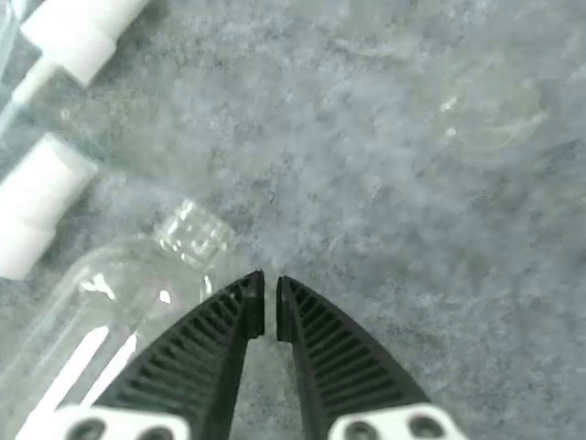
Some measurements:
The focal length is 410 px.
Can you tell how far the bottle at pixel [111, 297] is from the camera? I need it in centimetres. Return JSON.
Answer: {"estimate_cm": 13.4}
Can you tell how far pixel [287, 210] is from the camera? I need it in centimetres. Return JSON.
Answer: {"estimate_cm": 14.5}
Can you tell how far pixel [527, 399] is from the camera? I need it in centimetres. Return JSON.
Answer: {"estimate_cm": 13.9}
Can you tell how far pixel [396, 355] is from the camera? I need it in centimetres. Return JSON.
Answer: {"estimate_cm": 14.1}
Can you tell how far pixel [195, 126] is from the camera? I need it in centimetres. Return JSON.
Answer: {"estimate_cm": 14.6}
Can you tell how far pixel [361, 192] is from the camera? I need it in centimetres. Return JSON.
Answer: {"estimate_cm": 14.5}
